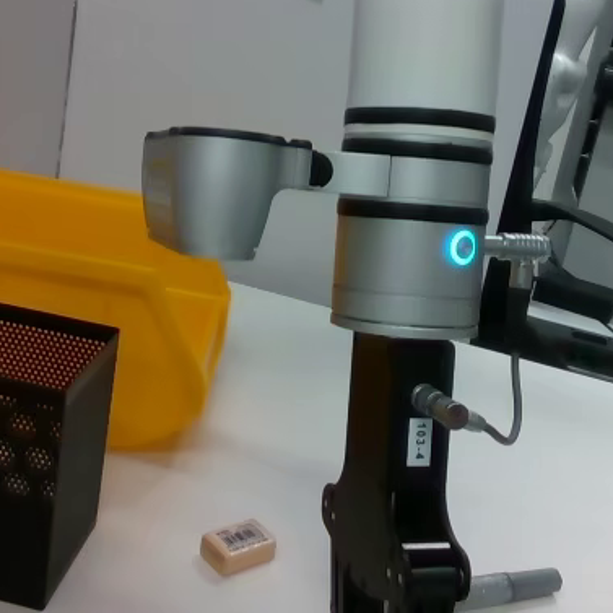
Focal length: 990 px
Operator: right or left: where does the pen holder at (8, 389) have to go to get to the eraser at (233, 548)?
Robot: right
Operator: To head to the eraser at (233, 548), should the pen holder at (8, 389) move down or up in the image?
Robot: down
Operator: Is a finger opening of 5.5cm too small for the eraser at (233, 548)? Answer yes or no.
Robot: no
